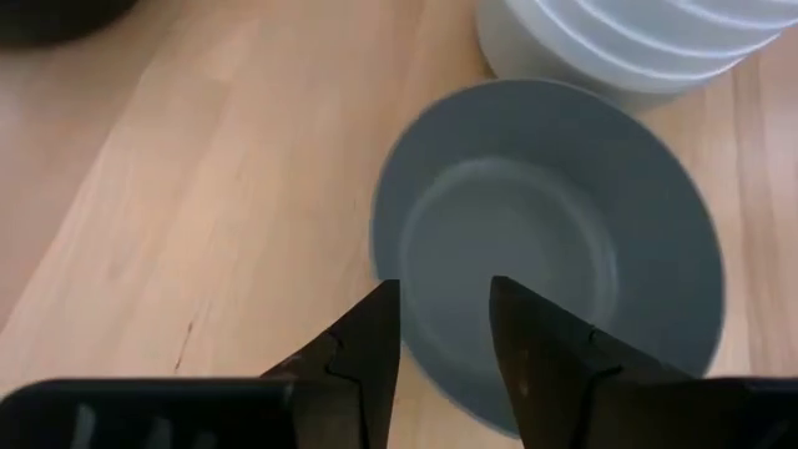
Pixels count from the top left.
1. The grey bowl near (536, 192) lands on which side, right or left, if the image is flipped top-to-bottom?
right
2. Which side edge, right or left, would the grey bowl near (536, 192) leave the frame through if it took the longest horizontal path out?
left
